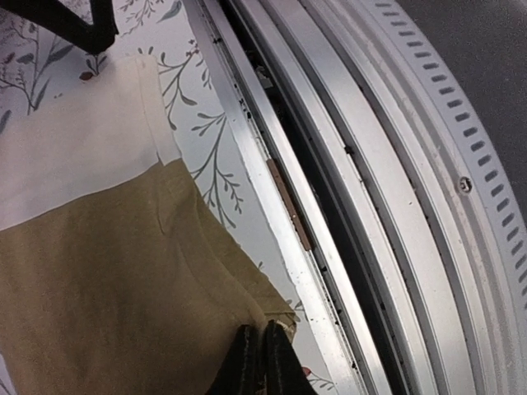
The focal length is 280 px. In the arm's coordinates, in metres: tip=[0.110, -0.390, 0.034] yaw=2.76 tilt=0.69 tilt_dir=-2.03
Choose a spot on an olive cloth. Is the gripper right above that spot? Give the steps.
Olive cloth: pixel (128, 291)
Where the gripper would land: (258, 319)
Offset right in the picture ≈ -0.059 m
Offset up in the picture ≈ 0.012 m
Picture right, in the arm's axes = (cos(yaw), sin(yaw)) = (cos(2.76), sin(2.76)) = (-0.928, 0.372)
Picture up, in the arm's axes = (-sin(yaw), cos(yaw)) = (-0.372, -0.928)
Move = offset right × picture right + offset up × picture up = -0.059 × (-0.928, 0.372) + 0.012 × (-0.372, -0.928) = (0.050, -0.033) m
Goal = tip + move = (0.110, -0.390) + (0.050, -0.033) = (0.160, -0.423) m
Distance to move = √(0.050² + (-0.033)²) = 0.060 m
Lined up (within 0.02 m)? 0.060 ≥ 0.02, so no
